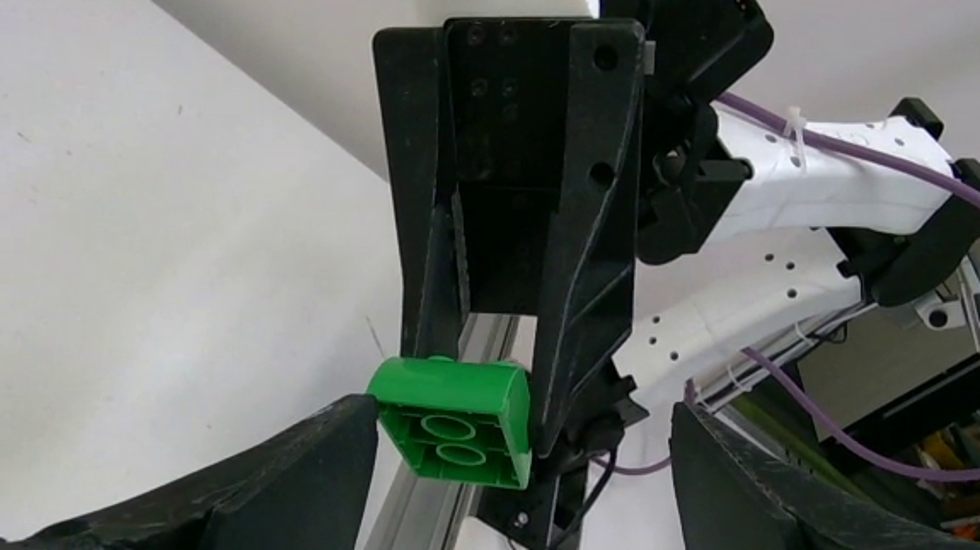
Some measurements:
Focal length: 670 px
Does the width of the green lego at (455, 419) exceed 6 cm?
Nope
